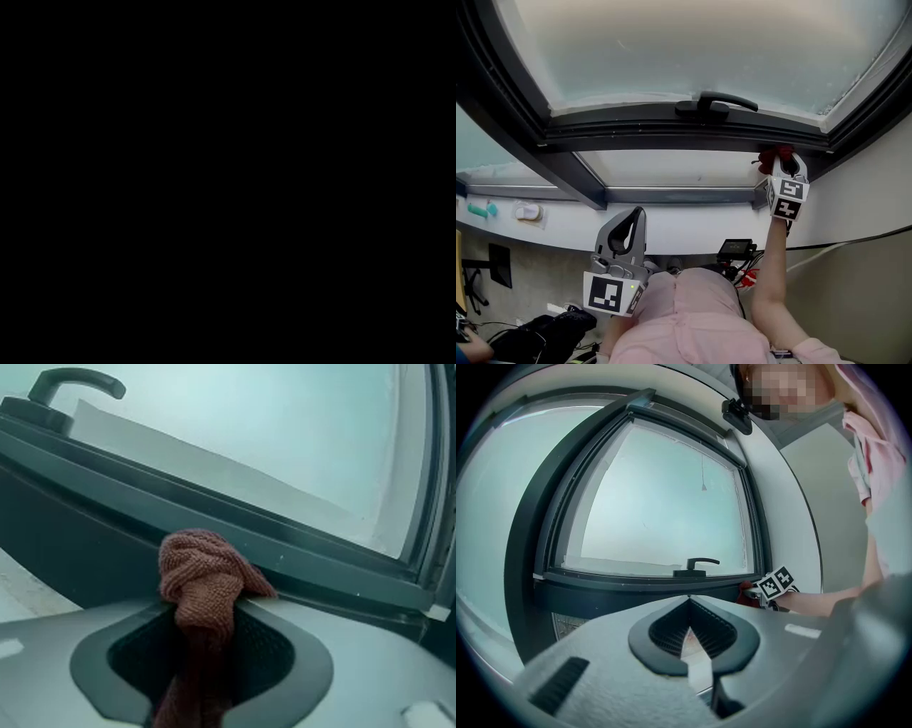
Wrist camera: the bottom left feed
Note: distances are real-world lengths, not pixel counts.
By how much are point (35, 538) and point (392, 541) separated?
0.954ft

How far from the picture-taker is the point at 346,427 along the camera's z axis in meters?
0.165

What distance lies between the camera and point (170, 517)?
102mm

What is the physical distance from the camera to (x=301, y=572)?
108mm

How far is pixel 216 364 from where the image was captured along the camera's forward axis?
0.143 meters

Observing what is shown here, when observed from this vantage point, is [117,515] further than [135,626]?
Yes

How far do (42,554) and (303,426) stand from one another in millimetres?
245

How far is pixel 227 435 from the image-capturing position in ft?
0.530

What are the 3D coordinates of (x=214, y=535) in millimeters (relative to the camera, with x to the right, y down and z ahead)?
(-7, -5, 101)

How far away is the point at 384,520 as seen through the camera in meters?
0.174

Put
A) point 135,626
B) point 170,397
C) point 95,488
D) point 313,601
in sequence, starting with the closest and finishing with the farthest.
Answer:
point 135,626, point 95,488, point 313,601, point 170,397

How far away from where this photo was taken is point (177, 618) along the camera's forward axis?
0.088m

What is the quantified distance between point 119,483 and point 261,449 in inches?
5.04

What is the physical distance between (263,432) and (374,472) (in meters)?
0.126

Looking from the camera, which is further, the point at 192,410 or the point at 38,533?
the point at 192,410

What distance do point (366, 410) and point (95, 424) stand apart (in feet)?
0.967

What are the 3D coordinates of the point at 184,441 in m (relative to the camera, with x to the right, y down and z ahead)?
(-0.040, -0.094, 0.160)

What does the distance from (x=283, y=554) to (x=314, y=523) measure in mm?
96

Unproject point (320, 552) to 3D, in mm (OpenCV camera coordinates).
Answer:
(57, 5, 120)

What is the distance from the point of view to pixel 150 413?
152 millimetres

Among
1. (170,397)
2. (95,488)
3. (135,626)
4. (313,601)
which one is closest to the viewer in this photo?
(135,626)

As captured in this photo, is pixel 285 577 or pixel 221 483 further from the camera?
pixel 221 483

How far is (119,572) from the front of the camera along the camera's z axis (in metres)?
0.114
